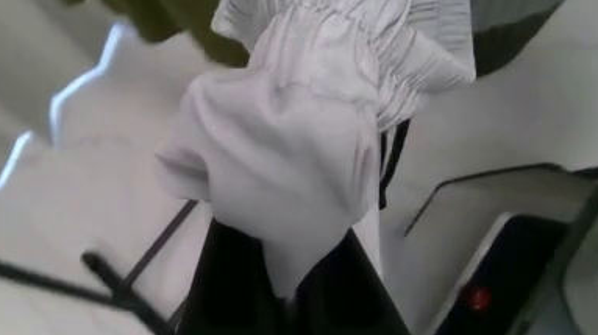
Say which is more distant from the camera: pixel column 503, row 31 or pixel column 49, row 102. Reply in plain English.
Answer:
Pixel column 49, row 102 is deeper.
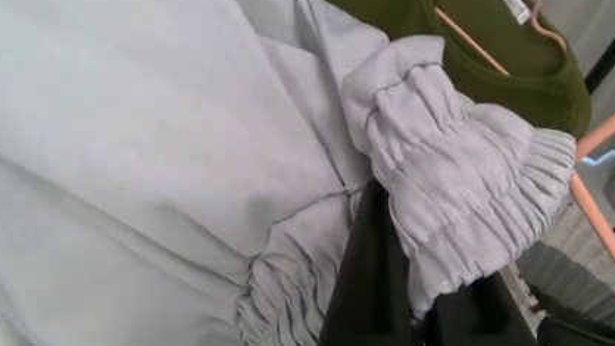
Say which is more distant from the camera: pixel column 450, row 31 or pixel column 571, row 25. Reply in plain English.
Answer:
Pixel column 571, row 25 is deeper.
